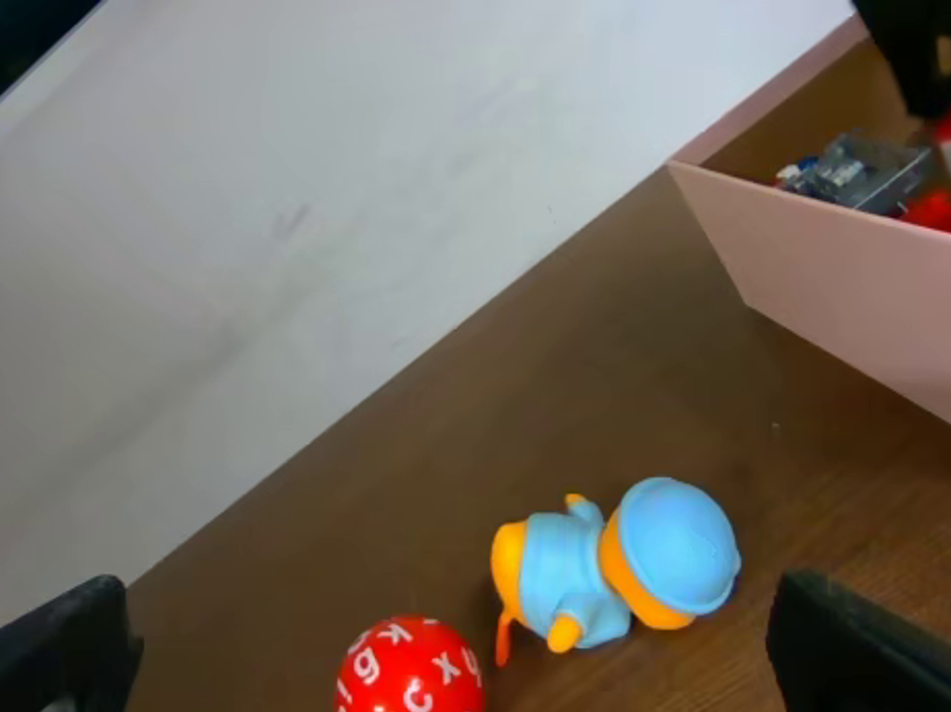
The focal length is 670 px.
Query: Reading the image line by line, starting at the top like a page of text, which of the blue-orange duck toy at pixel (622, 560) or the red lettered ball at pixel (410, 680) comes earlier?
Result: The blue-orange duck toy
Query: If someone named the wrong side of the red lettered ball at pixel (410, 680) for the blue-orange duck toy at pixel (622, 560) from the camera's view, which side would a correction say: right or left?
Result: Right
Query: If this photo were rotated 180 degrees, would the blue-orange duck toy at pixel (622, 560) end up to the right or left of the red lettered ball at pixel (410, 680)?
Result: Left
